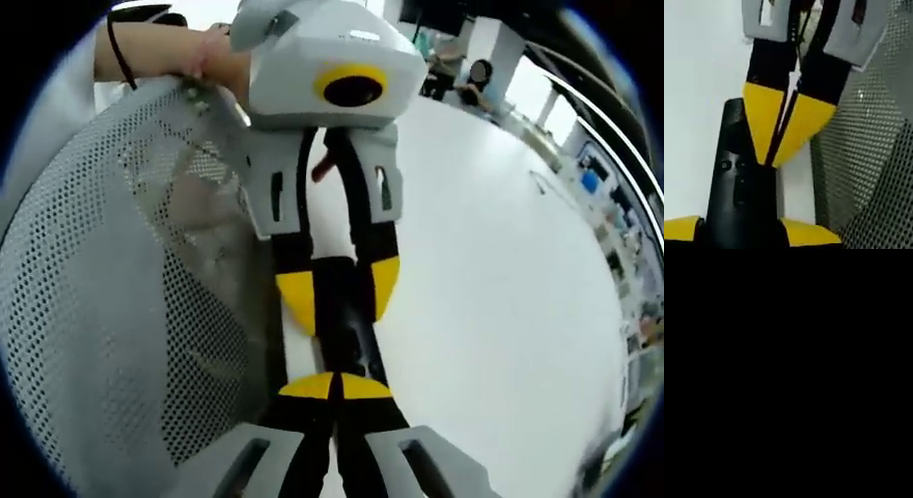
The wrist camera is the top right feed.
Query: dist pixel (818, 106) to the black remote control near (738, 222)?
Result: ~66 millimetres.
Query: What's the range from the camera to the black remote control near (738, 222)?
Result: ~104 millimetres.
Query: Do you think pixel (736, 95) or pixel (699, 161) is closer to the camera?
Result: Pixel (699, 161).
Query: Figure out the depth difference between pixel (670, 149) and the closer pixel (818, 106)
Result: ~44 millimetres.
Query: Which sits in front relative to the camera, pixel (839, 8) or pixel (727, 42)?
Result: Pixel (839, 8).
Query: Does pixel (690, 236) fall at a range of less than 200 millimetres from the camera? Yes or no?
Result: Yes.
